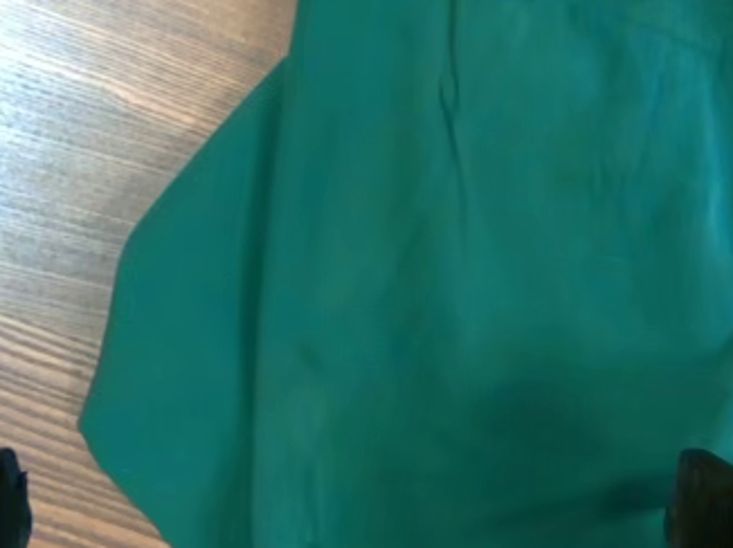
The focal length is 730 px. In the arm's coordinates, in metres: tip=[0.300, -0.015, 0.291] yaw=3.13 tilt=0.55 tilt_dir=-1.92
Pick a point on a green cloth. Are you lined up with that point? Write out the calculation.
Green cloth: pixel (491, 284)
Where the gripper would land: (239, 326)
Error right in the image ≈ 0.140 m
Error up in the image ≈ 0.024 m
Image right, in the arm's axes = (cos(yaw), sin(yaw)) = (cos(3.13), sin(3.13)) = (-1.000, 0.012)
Image up, in the arm's axes = (-sin(yaw), cos(yaw)) = (-0.012, -1.000)
Move = error right × image right + error up × image up = 0.140 × (-1.000, 0.012) + 0.024 × (-0.012, -1.000) = (-0.140, -0.022) m
New position = tip + move = (0.300, -0.015) + (-0.140, -0.022) = (0.160, -0.037) m
Distance to move = √((-0.140)² + (-0.022)²) = 0.142 m
Lined up (within 0.02 m)? 0.142 ≥ 0.02, so no
